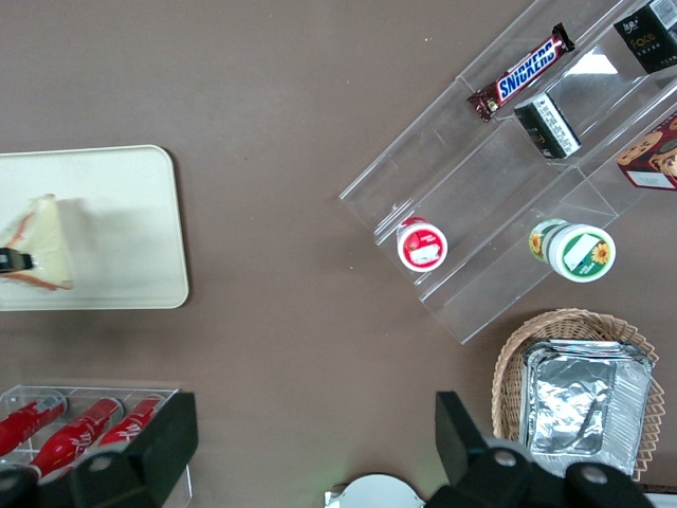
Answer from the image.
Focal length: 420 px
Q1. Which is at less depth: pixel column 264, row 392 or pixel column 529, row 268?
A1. Pixel column 529, row 268

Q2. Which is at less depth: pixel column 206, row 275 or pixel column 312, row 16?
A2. Pixel column 312, row 16

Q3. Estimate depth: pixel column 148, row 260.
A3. About 651 mm

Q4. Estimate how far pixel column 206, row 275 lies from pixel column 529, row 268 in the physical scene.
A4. About 478 mm

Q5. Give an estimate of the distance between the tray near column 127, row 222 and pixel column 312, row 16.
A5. About 401 mm

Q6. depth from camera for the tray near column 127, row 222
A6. About 640 mm

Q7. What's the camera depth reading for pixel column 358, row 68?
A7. About 567 mm

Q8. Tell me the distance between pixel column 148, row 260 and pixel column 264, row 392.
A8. About 279 mm

